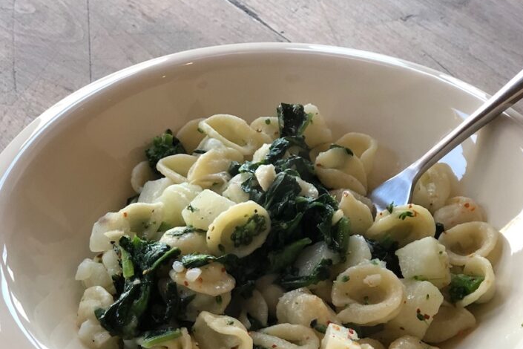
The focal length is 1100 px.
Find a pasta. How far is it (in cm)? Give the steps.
Location: (281, 274)
Endpoints: (75, 274), (493, 277)
Size in pixels = √((493 − 75)² + (277 − 274)²) = 418 px
Physical size ≈ 14.8 cm
Distance from the camera = focal length × physical size ÷ size in pixels = 1100 × 14.8 ÷ 418 = 38.9 cm
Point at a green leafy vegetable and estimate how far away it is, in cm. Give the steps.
Location: (137, 289)
Endpoints: (122, 338), (151, 243)
Size in pixels = √((151 − 122)² + (338 − 243)²) = 99 px
Physical size ≈ 3.4 cm
Distance from the camera = focal length × physical size ÷ size in pixels = 1100 × 3.4 ÷ 99 = 37.8 cm
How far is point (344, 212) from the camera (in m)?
0.407
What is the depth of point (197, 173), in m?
0.419
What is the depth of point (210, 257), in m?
0.378
